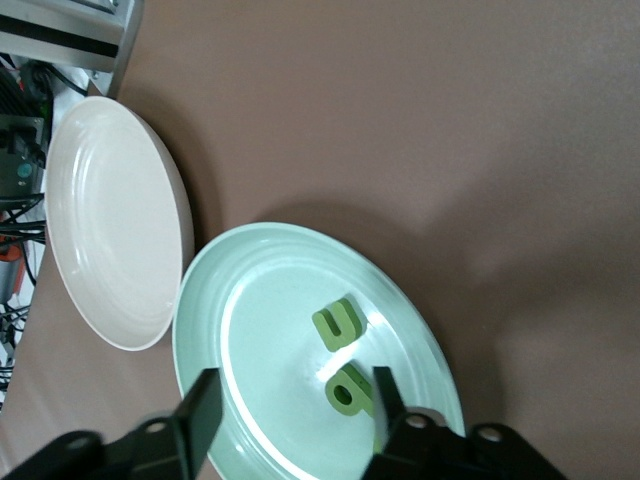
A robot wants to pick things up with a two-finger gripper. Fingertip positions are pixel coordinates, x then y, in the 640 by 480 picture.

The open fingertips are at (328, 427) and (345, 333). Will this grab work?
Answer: No

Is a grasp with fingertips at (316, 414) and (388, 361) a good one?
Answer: Yes

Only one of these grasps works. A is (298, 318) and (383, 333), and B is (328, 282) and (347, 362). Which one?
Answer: A

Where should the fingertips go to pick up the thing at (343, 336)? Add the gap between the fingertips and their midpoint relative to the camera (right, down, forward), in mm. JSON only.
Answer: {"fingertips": [[316, 292], [361, 355]], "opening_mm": 42, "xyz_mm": [9, 45, 214]}

